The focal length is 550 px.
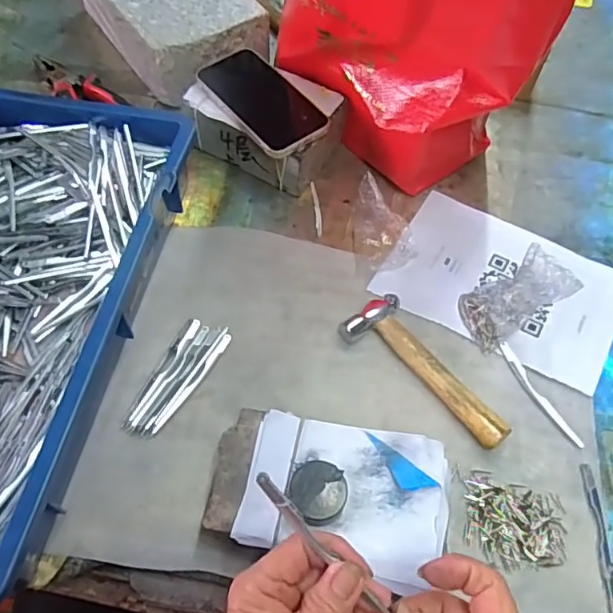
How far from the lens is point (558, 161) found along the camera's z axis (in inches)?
24.02

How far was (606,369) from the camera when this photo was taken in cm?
47.9

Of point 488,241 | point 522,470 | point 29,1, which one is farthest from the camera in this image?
point 29,1

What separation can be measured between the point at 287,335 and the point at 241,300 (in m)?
0.054

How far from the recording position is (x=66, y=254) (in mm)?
501

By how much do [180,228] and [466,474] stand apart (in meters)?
0.338

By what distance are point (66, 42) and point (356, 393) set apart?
0.571m

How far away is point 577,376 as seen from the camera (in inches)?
18.66

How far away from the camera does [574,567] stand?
0.402m

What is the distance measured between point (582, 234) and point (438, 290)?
0.542 feet

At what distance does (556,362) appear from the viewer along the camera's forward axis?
481mm

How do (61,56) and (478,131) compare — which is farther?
(61,56)

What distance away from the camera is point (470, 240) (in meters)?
0.543

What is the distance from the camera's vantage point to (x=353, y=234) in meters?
0.543

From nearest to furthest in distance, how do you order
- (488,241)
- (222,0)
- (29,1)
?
1. (488,241)
2. (222,0)
3. (29,1)

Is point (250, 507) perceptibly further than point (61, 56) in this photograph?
No

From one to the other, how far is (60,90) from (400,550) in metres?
0.582

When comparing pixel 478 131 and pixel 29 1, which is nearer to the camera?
pixel 478 131

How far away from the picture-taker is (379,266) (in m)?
0.521

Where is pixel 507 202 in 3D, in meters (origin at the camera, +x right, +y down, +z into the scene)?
(0.210, -0.108, 0.578)

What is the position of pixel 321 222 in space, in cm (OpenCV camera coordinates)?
(1.5, -8.6, 55.5)

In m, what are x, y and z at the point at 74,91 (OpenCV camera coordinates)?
(-0.262, -0.243, 0.608)

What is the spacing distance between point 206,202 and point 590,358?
15.18 inches
